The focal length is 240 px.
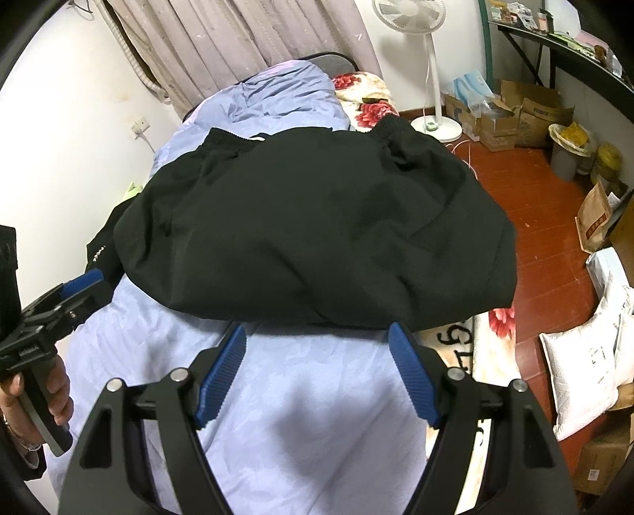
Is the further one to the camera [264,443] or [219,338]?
[219,338]

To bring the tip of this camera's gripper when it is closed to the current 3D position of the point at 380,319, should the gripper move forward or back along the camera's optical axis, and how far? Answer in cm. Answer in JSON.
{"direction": "forward", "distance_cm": 6.5}

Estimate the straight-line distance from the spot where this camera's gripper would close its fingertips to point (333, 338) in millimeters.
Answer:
125

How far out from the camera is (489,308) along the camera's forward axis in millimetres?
160

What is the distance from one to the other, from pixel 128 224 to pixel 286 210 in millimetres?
276

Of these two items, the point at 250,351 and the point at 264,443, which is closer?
the point at 264,443

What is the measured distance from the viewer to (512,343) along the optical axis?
0.773 ft

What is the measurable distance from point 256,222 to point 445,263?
16.7 centimetres

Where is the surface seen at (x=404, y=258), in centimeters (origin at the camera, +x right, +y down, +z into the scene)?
(7.3, -0.4, 19.4)

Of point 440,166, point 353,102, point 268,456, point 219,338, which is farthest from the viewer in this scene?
point 353,102

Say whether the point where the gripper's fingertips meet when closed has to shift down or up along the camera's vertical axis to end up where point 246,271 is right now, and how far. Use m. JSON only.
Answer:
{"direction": "up", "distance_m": 0.030}

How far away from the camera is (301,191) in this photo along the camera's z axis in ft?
0.710

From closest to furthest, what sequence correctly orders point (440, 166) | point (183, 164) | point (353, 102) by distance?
point (440, 166) → point (183, 164) → point (353, 102)

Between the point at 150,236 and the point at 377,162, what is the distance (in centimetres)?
31.6

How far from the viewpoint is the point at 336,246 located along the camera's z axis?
0.629 feet

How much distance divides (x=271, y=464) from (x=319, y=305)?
180mm

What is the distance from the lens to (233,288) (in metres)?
0.215

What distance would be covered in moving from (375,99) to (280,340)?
0.809m

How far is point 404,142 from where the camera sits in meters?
0.283

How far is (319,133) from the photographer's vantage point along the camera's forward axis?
0.272 m

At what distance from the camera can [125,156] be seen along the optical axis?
829mm

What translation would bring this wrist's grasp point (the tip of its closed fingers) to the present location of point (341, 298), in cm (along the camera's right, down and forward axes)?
(1.8, -0.9, 6.4)

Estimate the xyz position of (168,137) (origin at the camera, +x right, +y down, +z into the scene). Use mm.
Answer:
(-900, -761, 1118)

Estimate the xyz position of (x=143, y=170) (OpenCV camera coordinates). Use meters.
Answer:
(-0.900, -0.480, 0.951)

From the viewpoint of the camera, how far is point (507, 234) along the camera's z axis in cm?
16.6

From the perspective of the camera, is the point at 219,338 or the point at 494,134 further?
the point at 494,134

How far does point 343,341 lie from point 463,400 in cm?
18.9
